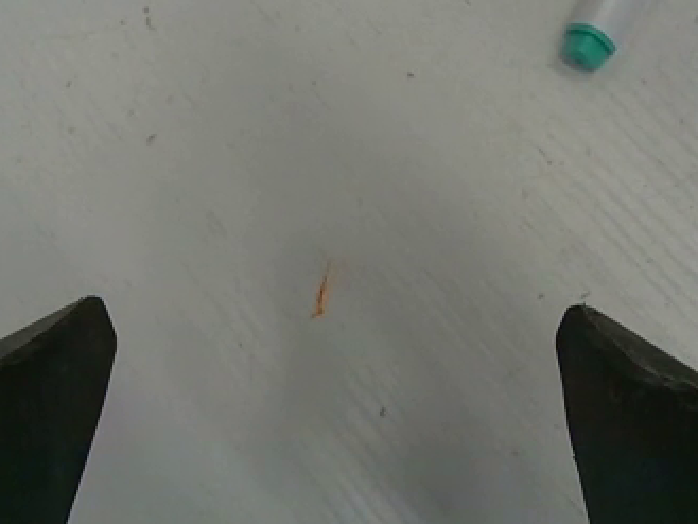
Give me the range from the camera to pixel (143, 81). 0.227m
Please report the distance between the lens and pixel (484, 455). 0.209m
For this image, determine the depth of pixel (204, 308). 0.223m
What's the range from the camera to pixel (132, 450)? 0.227m
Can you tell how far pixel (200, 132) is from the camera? 0.224m
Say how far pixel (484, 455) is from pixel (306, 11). 0.123m
